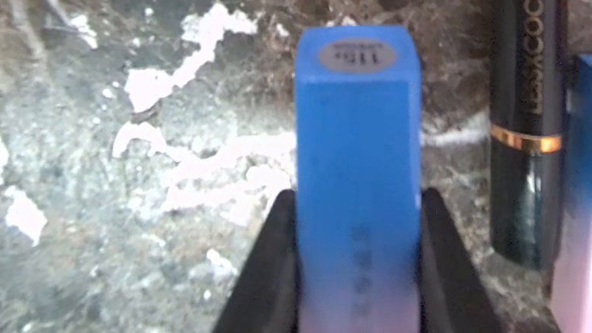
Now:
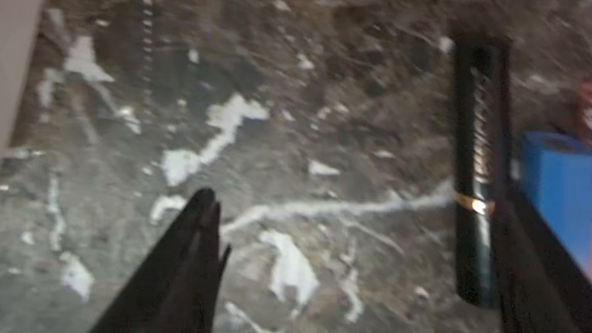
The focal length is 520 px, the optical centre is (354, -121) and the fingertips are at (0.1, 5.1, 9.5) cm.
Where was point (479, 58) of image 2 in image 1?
out of view
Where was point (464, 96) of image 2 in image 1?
[506, 8]
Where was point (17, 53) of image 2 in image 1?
out of view
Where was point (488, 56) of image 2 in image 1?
out of view
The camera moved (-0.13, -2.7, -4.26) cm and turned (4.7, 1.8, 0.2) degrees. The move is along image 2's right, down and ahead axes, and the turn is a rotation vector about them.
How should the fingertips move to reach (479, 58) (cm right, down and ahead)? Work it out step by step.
Match in image 1: out of view, so can't triangulate
Estimated depth ≈ 17.8 cm
Right of the camera ≈ 4.3 cm
Down from the camera ≈ 5.7 cm
From the fingertips = (right, down, depth) - fingertips = (4.3, 5.7, 17.8) - (0.1, 5.1, 9.5) = (4.2, 0.6, 8.3) cm
Would closing now pinch that exact spot? no
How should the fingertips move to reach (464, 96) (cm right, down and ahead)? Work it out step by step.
Match in image 1: (506, 8)
Lens distortion: small, but non-square pixels can throw off triangulation
Estimated depth ≈ 17.9 cm
Right of the camera ≈ 3.8 cm
Down from the camera ≈ 7.0 cm
From the fingertips = (right, down, depth) - fingertips = (3.8, 7.0, 17.9) - (0.1, 5.1, 9.5) = (3.7, 1.9, 8.4) cm
Would closing now pinch that exact spot? no
